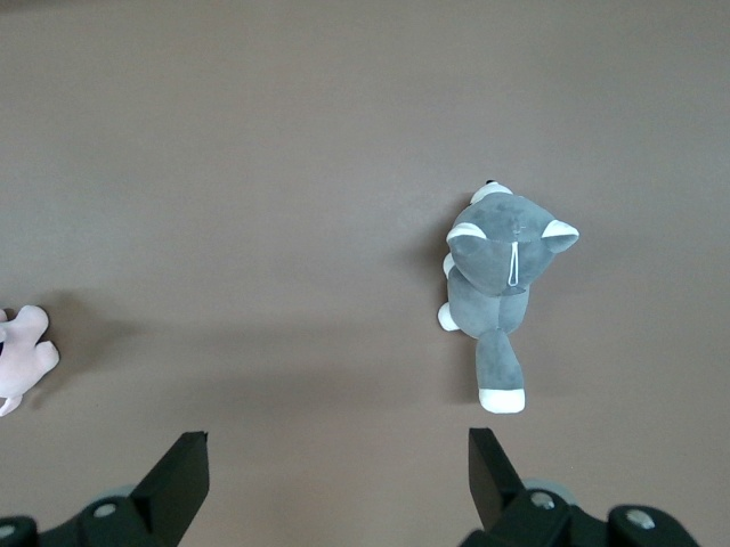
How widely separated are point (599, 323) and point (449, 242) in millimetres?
300

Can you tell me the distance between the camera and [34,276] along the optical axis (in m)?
0.62

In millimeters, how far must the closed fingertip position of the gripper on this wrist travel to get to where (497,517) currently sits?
64

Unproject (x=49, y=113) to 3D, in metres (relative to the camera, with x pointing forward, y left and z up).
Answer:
(0.607, 0.442, 0.225)

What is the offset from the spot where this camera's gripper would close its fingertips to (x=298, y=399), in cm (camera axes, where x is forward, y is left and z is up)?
(46.1, 8.8, -11.6)

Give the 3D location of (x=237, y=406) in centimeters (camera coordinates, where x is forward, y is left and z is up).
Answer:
(62.5, 18.5, -18.6)

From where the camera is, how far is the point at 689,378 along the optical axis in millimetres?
621

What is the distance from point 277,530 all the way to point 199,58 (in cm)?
67.7

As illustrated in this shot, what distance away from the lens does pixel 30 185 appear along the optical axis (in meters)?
0.61

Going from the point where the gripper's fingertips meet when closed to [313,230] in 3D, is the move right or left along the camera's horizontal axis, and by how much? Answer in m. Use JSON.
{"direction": "left", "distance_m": 0.065}

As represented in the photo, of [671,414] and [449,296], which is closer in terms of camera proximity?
[449,296]

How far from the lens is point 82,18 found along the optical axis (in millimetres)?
602

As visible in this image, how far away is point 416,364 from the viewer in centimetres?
62.2

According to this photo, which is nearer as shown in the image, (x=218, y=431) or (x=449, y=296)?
(x=449, y=296)

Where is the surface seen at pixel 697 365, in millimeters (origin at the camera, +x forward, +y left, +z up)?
(620, -468, -128)

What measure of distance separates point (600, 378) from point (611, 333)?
0.219 feet

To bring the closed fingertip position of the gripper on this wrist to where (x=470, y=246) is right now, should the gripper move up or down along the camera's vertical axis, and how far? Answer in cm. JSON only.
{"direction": "up", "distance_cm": 9.0}

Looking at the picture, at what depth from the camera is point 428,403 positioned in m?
0.62

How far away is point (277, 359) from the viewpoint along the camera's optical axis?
622mm

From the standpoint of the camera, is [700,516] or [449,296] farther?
[700,516]

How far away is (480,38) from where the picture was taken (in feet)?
1.97

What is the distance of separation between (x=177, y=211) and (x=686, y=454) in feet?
2.62

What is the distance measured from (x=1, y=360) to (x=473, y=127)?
2.233 ft

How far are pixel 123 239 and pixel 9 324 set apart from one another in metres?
0.17

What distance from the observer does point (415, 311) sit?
0.62 m
